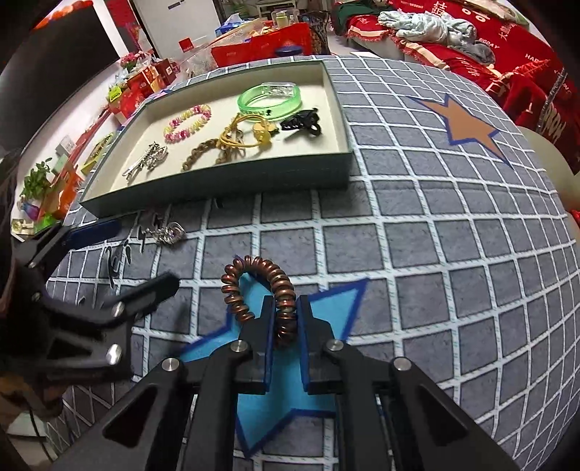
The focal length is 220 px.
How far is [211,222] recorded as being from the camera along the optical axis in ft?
0.546

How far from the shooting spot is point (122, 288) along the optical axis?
0.156 metres

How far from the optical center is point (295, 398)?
10.7cm

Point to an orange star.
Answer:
(463, 123)

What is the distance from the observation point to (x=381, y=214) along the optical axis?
14.7 centimetres

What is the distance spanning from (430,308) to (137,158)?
0.355 meters

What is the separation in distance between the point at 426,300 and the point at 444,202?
0.083 metres

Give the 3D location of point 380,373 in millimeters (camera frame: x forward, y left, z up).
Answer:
(63, -33, -44)

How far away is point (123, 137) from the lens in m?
0.234

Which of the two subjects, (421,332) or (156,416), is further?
(421,332)

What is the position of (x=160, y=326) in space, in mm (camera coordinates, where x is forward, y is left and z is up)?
(137, 90, -58)

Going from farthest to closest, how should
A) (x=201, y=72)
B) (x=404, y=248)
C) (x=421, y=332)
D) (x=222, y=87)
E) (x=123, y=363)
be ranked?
(x=201, y=72), (x=222, y=87), (x=404, y=248), (x=421, y=332), (x=123, y=363)

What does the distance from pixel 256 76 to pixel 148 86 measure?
2.430 metres

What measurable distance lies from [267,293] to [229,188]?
0.086m

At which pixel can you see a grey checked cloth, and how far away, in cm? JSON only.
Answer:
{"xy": [452, 236], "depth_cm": 13.1}

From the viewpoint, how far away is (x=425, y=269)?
0.125 m

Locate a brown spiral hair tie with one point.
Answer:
(264,286)

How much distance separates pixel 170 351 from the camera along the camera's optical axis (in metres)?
0.129

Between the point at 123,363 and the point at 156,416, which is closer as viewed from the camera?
the point at 156,416

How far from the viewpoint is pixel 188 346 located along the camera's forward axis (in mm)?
129
